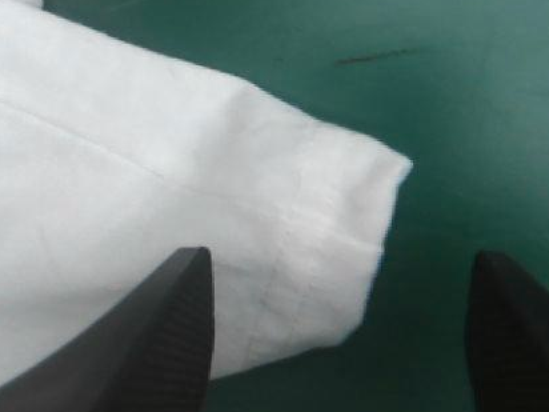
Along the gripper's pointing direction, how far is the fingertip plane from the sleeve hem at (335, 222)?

Approx. 1.6 cm

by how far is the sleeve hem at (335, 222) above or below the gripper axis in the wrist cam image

Up 0.7 cm

